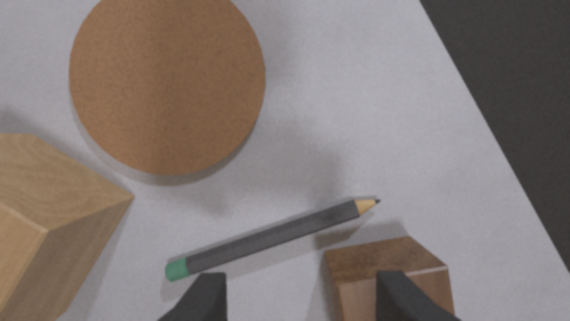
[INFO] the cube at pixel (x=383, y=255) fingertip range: 7.1 centimeters
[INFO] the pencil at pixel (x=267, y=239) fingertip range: 7.2 centimeters
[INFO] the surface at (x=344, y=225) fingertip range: 8.4 centimeters
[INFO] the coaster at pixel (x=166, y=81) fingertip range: 12.6 centimeters
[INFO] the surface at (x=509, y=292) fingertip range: 14.5 centimeters
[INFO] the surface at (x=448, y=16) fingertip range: 15.8 centimeters
